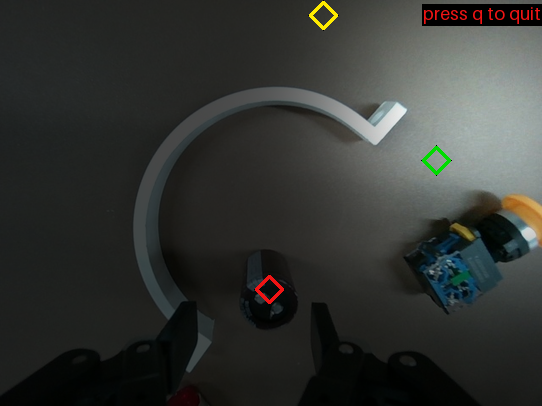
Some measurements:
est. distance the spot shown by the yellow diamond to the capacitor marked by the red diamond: 16 cm
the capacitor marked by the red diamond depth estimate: 16 cm
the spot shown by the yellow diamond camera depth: 19 cm
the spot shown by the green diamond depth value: 20 cm
